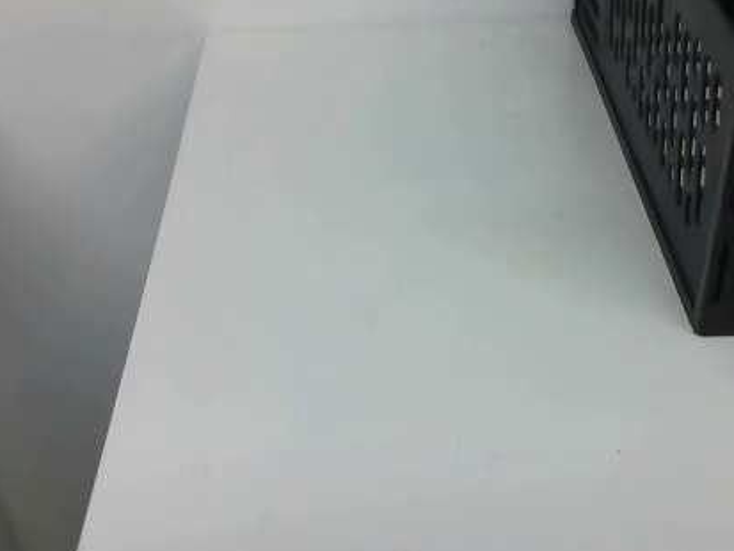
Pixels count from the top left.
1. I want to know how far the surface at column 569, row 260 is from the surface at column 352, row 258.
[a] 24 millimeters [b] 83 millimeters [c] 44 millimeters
b
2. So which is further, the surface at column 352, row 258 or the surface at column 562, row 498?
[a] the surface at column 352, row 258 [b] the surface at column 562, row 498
a
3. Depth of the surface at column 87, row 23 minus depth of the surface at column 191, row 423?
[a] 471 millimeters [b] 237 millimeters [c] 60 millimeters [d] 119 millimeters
b
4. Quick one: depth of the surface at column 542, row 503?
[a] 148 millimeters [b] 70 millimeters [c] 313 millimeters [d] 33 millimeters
c
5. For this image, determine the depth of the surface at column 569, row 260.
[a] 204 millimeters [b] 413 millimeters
b
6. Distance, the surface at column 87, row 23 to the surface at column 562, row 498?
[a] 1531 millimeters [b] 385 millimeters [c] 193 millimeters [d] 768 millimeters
b
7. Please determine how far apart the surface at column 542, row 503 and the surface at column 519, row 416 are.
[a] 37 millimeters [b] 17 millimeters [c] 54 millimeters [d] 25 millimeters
a
